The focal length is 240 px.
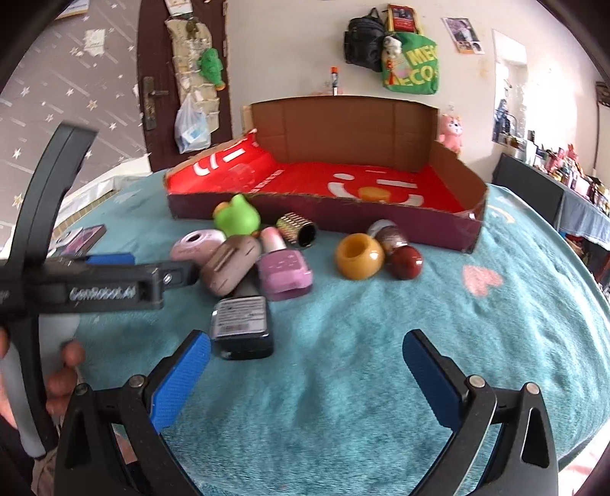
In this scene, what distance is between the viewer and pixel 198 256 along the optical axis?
0.18 meters

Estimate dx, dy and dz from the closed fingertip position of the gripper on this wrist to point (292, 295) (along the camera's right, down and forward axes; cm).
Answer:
(-1.0, -1.5, 3.2)

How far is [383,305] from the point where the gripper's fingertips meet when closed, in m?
0.06

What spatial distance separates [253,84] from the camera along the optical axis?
3.770 feet

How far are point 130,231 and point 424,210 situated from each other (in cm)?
36.2

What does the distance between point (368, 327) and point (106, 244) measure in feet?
1.13

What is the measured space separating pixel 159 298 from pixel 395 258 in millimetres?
159

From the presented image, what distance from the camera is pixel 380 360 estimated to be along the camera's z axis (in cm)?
12.0

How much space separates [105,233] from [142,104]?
793 millimetres

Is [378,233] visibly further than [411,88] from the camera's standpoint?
No

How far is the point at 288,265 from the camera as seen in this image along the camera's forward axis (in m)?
0.16

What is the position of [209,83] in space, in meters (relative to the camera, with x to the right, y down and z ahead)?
(-0.539, -1.009, 0.928)

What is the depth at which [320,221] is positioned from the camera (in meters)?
0.22

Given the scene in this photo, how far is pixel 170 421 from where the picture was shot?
0.06 meters

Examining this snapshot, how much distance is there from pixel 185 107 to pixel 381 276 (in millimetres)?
1209

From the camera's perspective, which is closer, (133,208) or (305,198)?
(305,198)

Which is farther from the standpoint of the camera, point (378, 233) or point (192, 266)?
point (378, 233)

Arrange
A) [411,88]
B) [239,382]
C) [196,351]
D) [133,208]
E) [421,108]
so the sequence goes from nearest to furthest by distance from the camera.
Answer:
[196,351], [239,382], [421,108], [133,208], [411,88]

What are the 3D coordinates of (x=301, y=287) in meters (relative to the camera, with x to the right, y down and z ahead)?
(-0.003, 0.016, 0.162)

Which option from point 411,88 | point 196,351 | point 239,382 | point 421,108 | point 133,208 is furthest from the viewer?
point 411,88

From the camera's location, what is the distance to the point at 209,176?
0.32 meters

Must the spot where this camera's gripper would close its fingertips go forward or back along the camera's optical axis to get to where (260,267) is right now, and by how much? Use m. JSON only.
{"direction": "forward", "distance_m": 0.033}

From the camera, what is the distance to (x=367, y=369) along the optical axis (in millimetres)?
116

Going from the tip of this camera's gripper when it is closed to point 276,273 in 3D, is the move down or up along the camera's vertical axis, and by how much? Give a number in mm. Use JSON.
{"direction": "up", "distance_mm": 31}

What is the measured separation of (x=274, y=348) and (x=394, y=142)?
1.322 feet

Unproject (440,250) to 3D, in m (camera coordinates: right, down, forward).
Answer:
(0.132, -0.014, 0.200)

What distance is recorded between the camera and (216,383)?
0.361ft
